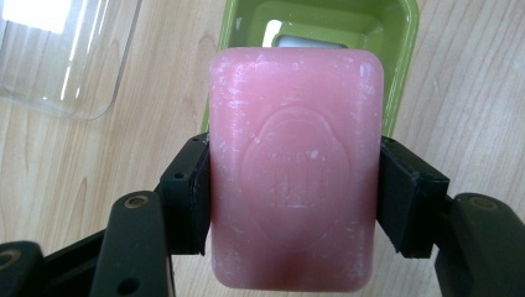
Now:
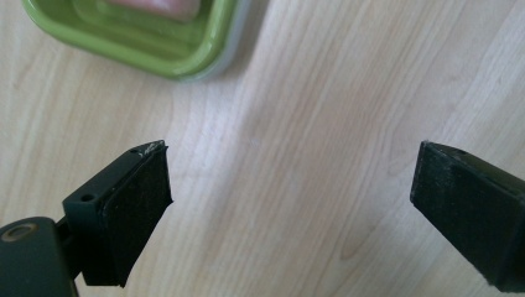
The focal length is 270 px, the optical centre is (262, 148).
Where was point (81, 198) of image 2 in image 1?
on the gripper
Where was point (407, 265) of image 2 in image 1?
out of view
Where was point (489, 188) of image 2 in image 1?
on the gripper
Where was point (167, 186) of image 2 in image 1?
on the gripper
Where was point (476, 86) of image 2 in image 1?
out of view
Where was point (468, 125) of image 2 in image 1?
out of view
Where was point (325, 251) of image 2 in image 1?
out of view
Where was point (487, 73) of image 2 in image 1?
out of view
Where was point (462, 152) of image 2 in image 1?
on the gripper
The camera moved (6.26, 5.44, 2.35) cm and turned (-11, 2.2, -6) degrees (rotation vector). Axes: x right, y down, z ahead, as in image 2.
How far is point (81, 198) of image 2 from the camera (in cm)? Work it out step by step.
In image 1: it moves with the camera, so can't triangulate
Depth by eye ≈ 6.1 cm
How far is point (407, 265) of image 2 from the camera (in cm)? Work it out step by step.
In image 1: out of view, so can't triangulate
Depth by eye ≈ 16.1 cm
